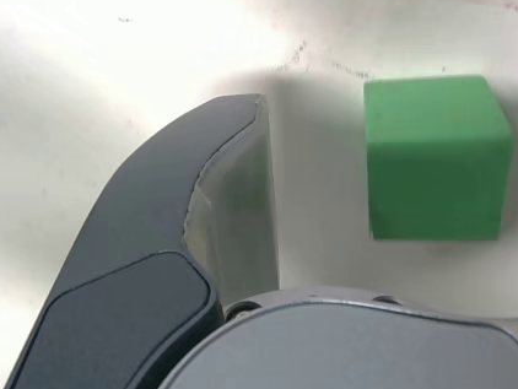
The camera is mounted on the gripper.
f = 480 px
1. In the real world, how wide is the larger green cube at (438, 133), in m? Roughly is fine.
about 0.04 m
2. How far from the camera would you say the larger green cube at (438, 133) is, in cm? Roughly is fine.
about 14 cm
